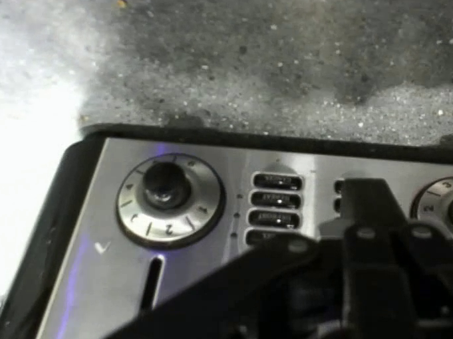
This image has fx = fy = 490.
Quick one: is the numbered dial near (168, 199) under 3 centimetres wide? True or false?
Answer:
false
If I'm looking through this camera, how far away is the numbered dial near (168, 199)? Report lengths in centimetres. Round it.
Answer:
22 centimetres
